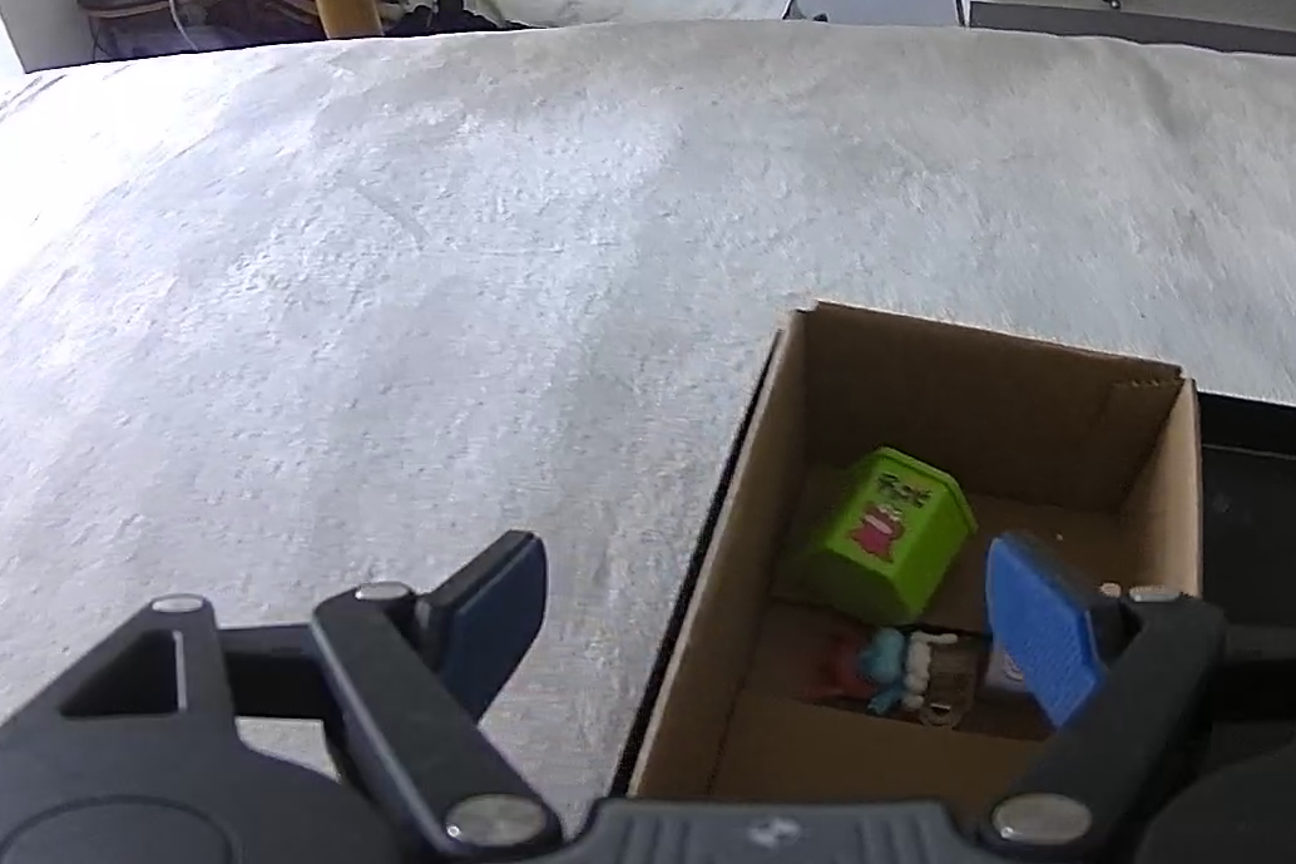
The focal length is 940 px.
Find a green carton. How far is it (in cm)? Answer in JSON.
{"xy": [904, 521], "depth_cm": 32.9}
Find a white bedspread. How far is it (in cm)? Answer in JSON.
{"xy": [263, 329], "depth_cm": 51.7}
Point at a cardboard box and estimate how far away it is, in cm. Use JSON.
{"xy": [1078, 448], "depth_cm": 35.7}
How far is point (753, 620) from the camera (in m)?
0.34
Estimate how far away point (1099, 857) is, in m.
0.06
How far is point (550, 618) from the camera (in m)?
0.37
